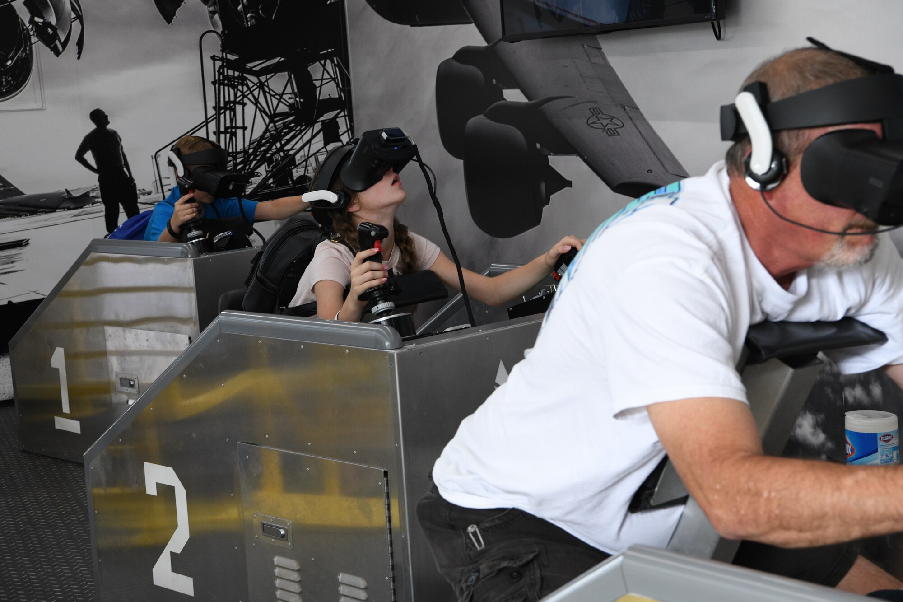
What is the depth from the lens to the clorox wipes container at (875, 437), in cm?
220.1
